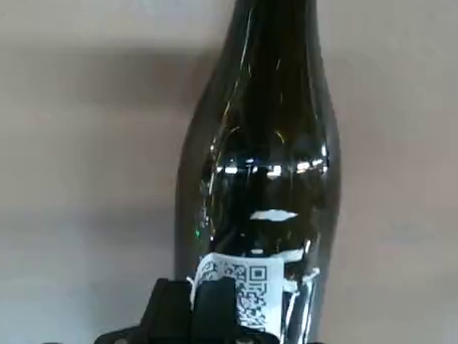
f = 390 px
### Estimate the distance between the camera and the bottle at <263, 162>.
17.4 cm

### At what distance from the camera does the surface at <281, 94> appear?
18.0 cm

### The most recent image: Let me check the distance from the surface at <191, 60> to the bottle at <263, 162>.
7.9 cm

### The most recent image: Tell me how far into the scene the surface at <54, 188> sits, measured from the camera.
23.4 cm

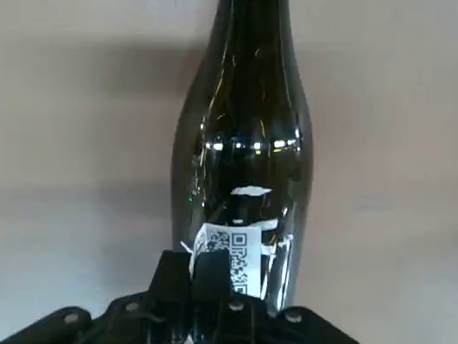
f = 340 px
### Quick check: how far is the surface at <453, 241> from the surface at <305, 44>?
23.9 cm

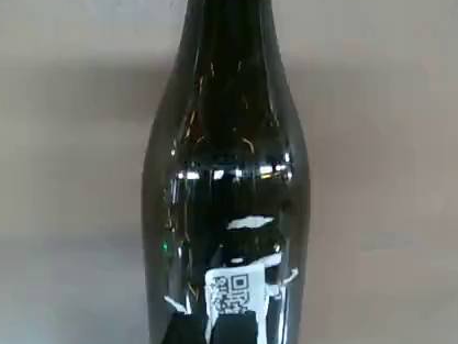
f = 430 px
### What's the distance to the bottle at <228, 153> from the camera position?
18.9 cm

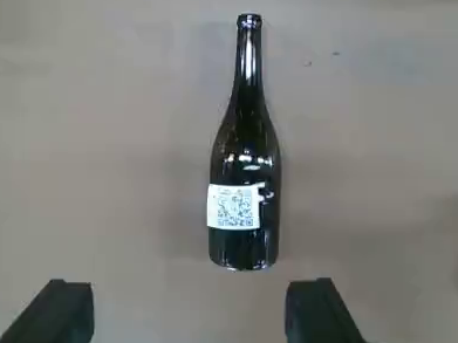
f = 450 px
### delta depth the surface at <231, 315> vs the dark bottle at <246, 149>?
11.1 cm

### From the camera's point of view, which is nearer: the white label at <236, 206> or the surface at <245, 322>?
the white label at <236, 206>

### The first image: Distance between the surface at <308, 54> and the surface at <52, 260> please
20.4 cm

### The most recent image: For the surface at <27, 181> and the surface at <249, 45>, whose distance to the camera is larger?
the surface at <27, 181>

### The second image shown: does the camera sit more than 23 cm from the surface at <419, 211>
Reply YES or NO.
YES

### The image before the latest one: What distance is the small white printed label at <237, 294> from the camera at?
18.7 cm

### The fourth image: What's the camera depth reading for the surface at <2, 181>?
60.1 cm

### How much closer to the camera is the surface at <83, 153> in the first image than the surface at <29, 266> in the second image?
4.0 cm

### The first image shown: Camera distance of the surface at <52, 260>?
25.3 cm

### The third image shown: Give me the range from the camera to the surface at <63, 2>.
21.8 cm

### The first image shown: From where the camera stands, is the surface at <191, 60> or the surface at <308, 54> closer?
the surface at <308, 54>

